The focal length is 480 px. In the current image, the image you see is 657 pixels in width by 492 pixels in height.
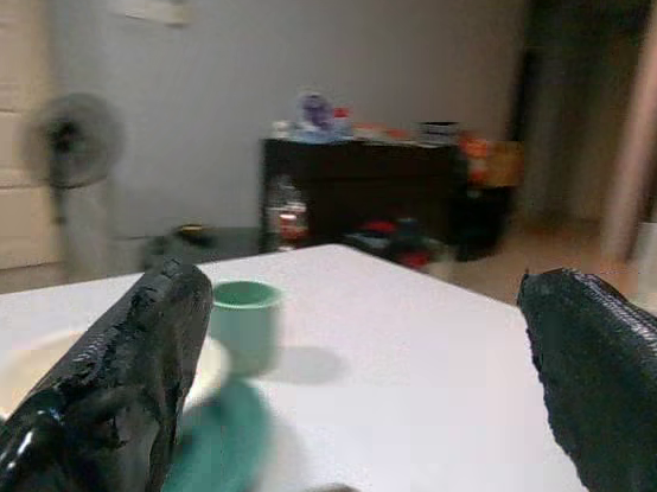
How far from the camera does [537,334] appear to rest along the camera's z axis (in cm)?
8.9

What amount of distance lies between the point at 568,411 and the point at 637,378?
0.021 meters

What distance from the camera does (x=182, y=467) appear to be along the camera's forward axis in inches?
13.39

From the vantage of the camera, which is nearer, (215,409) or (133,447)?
(133,447)

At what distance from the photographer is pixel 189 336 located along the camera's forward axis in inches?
3.28

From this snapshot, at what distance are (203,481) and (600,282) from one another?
314 millimetres

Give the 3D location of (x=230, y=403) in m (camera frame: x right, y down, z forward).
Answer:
(-0.081, 0.130, 0.396)

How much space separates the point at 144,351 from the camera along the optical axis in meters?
0.066

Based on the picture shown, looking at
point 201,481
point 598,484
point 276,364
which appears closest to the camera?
point 598,484

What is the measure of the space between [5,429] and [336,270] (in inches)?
31.64

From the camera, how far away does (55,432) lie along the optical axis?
0.054 meters

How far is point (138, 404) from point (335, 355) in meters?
0.494

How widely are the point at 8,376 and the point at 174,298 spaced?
355 mm

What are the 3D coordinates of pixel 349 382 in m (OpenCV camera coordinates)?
(0.022, 0.140, 0.492)

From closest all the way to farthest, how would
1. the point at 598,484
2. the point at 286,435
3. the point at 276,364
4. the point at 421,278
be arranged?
the point at 598,484, the point at 286,435, the point at 276,364, the point at 421,278

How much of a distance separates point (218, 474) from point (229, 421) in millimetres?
57

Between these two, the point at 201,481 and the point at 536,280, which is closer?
the point at 536,280

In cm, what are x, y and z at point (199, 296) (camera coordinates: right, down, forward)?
(-2.4, 1.0, 9.0)

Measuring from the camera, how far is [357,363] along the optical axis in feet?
1.742

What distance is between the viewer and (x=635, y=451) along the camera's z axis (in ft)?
0.212

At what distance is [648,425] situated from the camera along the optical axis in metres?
0.062

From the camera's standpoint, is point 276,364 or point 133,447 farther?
point 276,364

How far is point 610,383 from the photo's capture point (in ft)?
0.226
